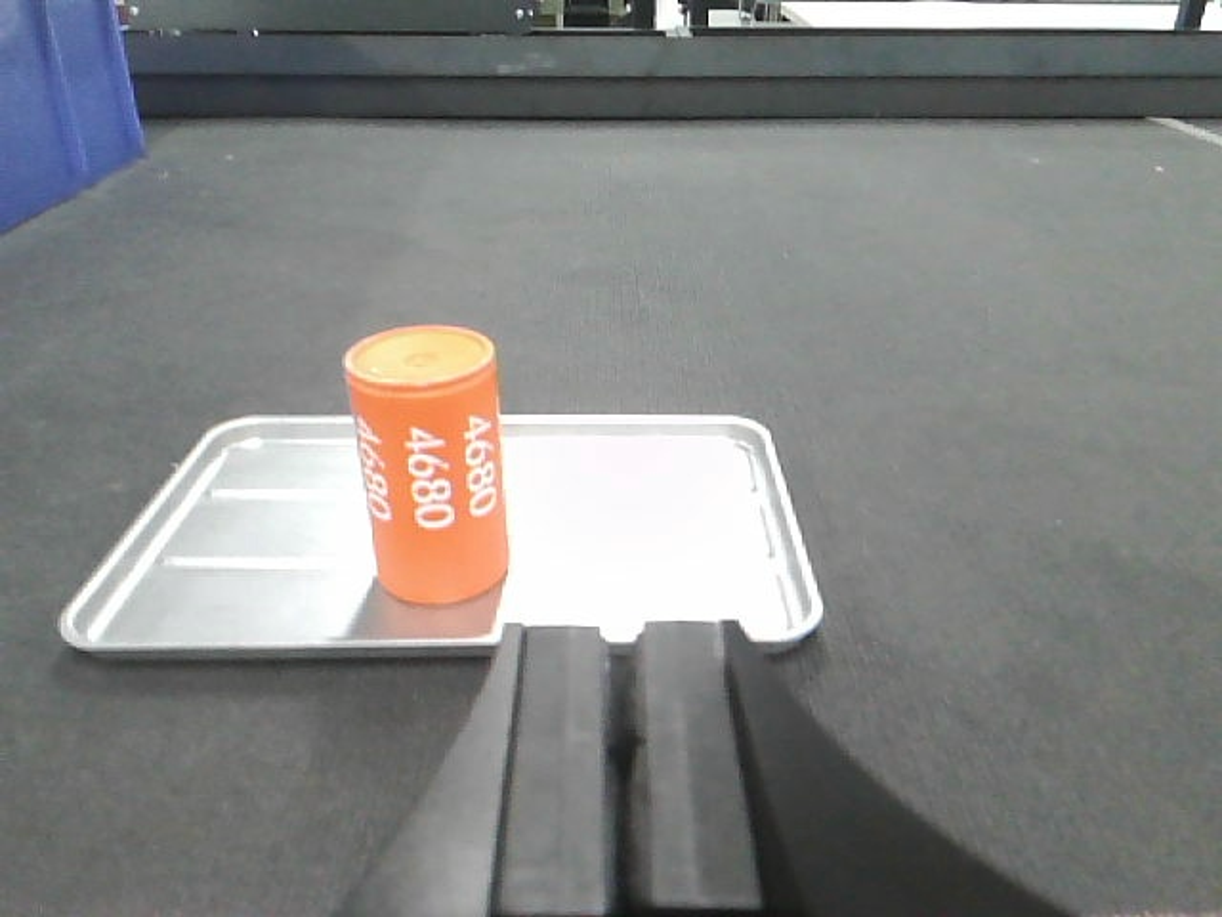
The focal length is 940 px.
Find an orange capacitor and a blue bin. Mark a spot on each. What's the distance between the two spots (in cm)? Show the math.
Orange capacitor: pixel (422, 381), depth ≈ 27.8 cm
Blue bin: pixel (69, 125), depth ≈ 72.3 cm
Gap across the image ≈ 41.5 cm
Depth gap = 72.3 - 27.8 = 44.5 cm
Total distance = sqrt(gap across the image^2 + depth gap^2) = sqrt(41.5^2 + 44.5^2) = 60.8 cm
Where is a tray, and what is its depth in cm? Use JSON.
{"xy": [642, 516], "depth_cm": 35.8}
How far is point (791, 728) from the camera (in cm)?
9.3
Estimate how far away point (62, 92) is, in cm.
71.2
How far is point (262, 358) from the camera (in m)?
0.486
